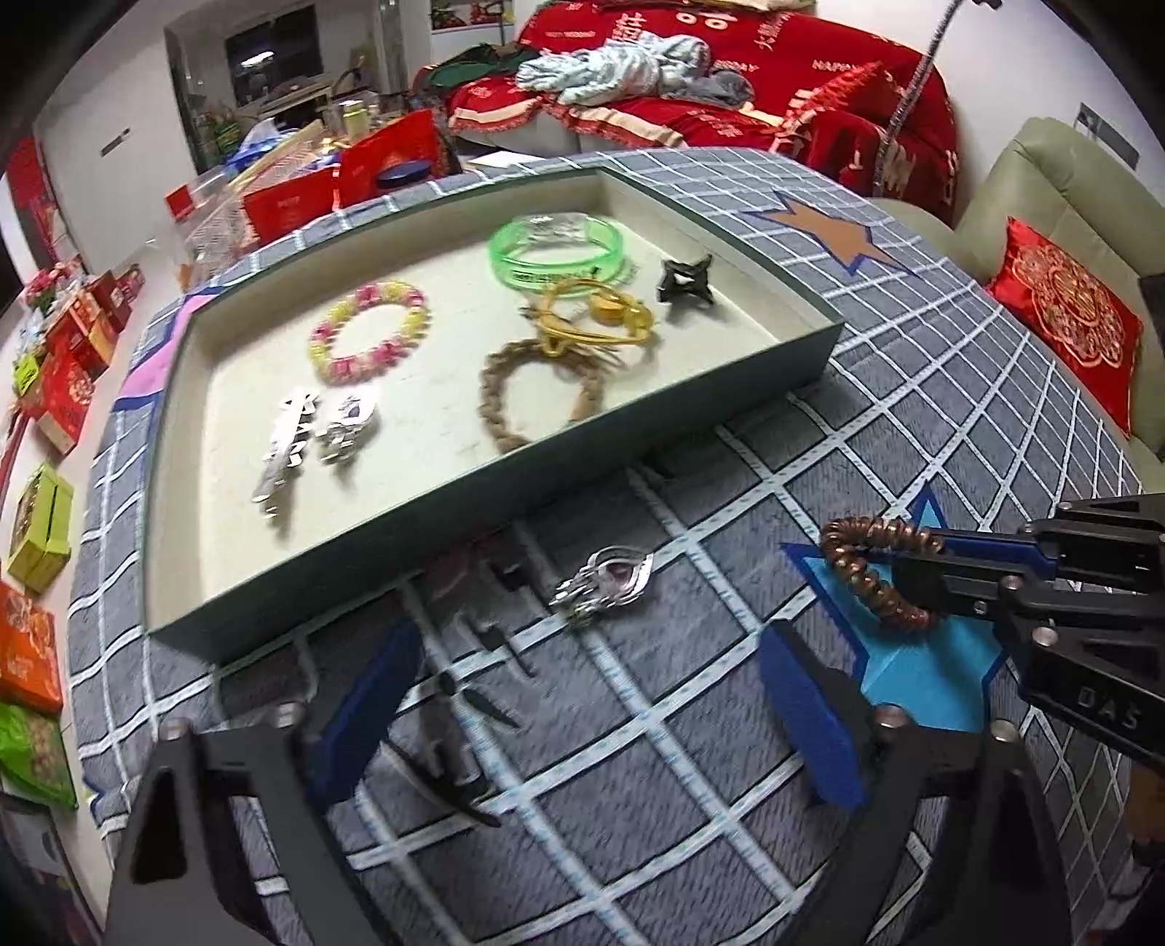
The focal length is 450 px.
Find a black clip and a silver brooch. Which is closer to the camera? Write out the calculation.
Black clip: at (684, 280), depth: about 20.0 cm
Silver brooch: at (603, 578), depth: about 13.6 cm
Compare the depths: 13.6 < 20.0
Closer to the camera: silver brooch
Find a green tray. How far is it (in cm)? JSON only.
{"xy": [509, 479], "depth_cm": 12.6}
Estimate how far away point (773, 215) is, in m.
0.297
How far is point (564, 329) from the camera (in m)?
0.170
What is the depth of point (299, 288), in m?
0.207
